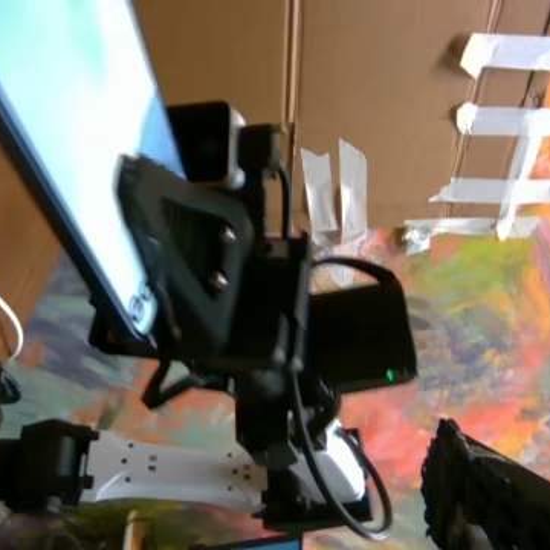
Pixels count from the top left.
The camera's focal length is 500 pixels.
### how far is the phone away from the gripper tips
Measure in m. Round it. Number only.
0.10

